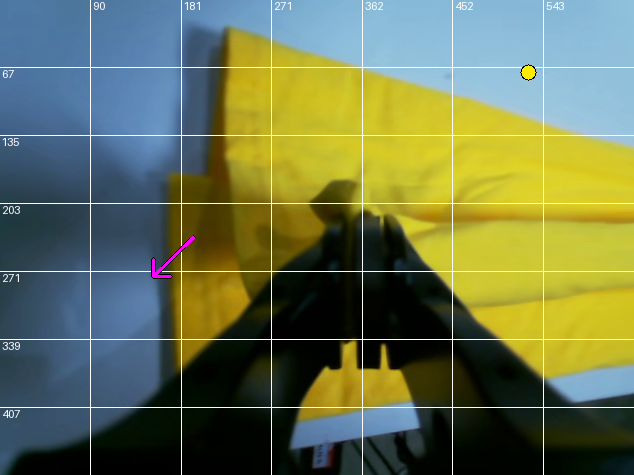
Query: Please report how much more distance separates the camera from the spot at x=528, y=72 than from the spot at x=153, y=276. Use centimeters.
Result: Roughly 6.3 cm farther from the camera.
